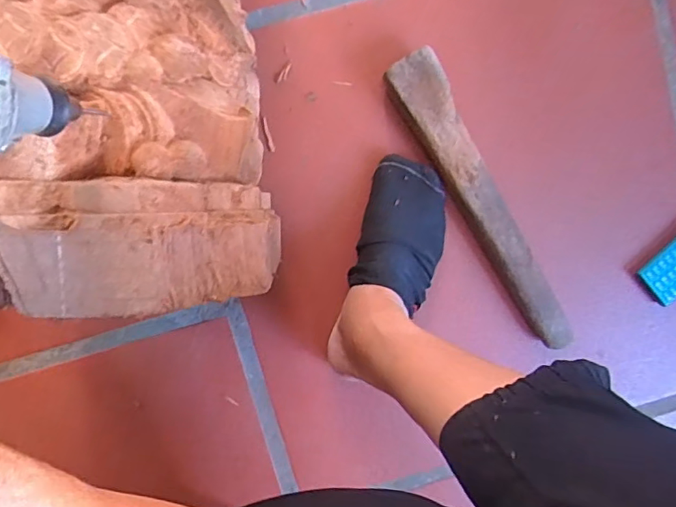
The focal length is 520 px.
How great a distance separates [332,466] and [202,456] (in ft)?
0.466

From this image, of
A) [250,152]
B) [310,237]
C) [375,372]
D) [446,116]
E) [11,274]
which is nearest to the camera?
[11,274]

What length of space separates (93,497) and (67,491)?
1.1cm

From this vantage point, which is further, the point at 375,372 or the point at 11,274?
the point at 375,372

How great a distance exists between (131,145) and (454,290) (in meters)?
0.382

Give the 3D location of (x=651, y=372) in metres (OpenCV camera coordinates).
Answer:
(0.354, 0.134, 0.590)

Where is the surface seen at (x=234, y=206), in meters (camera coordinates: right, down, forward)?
(-0.061, -0.028, 0.308)

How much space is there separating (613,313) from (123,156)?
52.9cm

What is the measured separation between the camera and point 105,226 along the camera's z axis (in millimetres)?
250

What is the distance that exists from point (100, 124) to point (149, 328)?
0.325 m

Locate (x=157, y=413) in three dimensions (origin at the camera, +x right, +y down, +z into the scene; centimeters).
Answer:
(-19.2, 17.0, 55.4)

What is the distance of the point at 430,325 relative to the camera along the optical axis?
1.868 feet

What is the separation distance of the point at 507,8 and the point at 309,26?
207 millimetres

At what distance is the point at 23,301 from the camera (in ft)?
0.818

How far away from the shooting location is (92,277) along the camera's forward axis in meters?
0.252

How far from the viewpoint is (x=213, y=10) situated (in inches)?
12.43

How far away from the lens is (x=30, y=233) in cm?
24.8

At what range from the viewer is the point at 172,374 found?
556 millimetres

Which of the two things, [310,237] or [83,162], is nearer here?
[83,162]

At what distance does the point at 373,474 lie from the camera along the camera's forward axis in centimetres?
58.3

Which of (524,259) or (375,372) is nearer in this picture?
(375,372)

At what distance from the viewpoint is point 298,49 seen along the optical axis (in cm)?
52.8

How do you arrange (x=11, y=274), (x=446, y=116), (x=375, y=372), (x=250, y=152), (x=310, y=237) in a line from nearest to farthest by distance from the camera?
(x=11, y=274), (x=250, y=152), (x=375, y=372), (x=446, y=116), (x=310, y=237)
